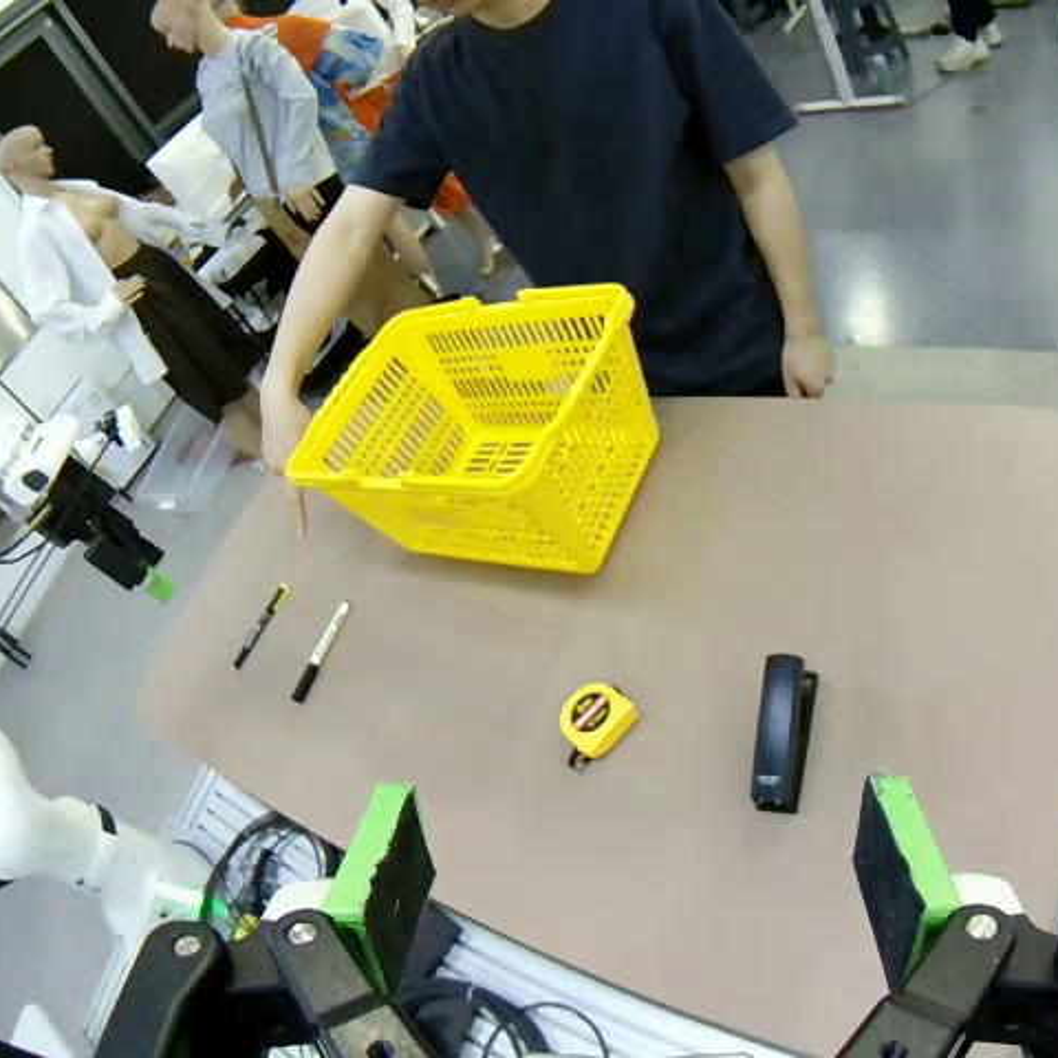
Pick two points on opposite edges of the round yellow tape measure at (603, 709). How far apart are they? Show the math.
Real size ≈ 6.0 cm
Opposite edges: (572, 743), (620, 692)
Apparent size = sqrt((620 - 572)^2 + (743 - 692)^2) = 70 px
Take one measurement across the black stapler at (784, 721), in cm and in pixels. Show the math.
Real size ≈ 11.6 cm
Opposite edges: (773, 809), (793, 656)
Apparent size = sqrt((793 - 773)^2 + (809 - 656)^2) = 154 px
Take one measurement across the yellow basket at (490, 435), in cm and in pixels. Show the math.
Real size ≈ 27.6 cm
Opposite edges: (461, 556), (490, 306)
Apparent size = sqrt((490 - 461)^2 + (556 - 306)^2) = 252 px
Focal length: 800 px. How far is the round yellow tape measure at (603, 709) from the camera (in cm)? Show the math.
Depth = focal length * real size / apparent size = 800 * 6.0 / 70 = 68.6 cm
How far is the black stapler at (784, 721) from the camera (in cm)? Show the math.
Depth = focal length * real size / apparent size = 800 * 11.6 / 154 = 60.3 cm
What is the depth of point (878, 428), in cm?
76.1
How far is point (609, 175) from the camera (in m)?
0.84
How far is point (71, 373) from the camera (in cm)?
320.6
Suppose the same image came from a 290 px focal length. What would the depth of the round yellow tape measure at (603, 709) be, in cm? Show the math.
Depth = focal length * real size / apparent size = 290 * 6.0 / 70 = 24.9 cm
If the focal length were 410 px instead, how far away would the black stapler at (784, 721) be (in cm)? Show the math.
Depth = focal length * real size / apparent size = 410 * 11.6 / 154 = 30.9 cm
